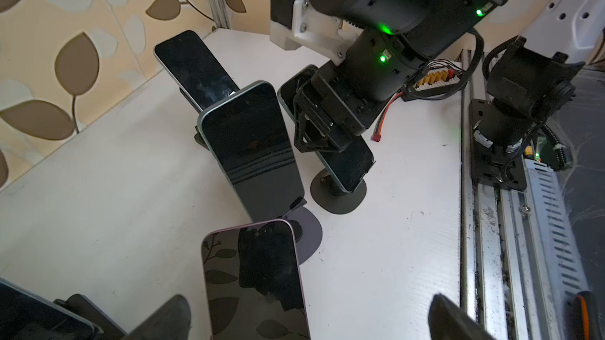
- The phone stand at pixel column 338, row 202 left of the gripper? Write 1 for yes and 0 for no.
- 0
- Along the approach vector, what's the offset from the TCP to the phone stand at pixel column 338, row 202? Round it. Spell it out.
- Nine inches.
